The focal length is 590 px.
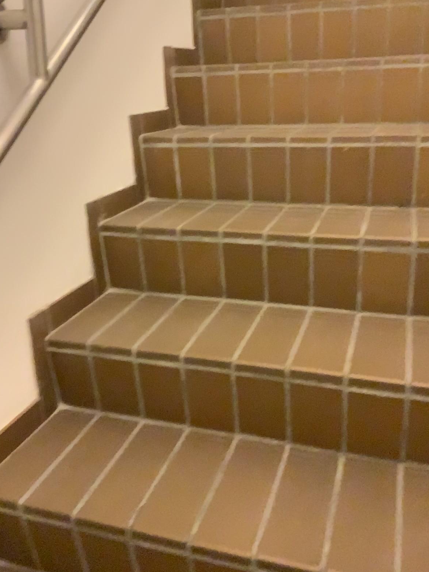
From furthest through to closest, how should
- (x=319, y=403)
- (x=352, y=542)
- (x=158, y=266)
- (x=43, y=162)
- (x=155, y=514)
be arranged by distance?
1. (x=158, y=266)
2. (x=43, y=162)
3. (x=319, y=403)
4. (x=155, y=514)
5. (x=352, y=542)

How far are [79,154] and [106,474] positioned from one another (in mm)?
707

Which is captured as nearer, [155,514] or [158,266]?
[155,514]

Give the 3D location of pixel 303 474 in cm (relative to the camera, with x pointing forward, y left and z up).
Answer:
(109, -16, -34)

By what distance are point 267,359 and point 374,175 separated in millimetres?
625

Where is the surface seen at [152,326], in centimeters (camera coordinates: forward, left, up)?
(129, 13, -9)

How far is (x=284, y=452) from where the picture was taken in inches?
45.3

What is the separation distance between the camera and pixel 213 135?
63.6 inches

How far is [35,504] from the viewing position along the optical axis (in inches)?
41.6

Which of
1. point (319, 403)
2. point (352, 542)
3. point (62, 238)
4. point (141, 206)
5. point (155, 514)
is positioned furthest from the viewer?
point (141, 206)

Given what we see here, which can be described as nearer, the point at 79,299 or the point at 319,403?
the point at 319,403

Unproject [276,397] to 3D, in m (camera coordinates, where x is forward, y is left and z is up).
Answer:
(1.15, -0.12, -0.22)

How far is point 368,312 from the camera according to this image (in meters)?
1.32

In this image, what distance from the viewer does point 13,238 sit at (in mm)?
1144

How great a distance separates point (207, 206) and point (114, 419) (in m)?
0.60

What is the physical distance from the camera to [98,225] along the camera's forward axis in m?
1.42

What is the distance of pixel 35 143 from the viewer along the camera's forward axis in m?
1.18

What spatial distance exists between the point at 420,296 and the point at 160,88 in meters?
1.00

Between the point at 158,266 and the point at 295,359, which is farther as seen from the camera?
the point at 158,266

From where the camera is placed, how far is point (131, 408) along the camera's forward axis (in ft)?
4.22

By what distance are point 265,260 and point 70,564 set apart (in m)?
0.74

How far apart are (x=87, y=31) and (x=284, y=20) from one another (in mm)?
883

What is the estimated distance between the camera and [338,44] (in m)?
1.87
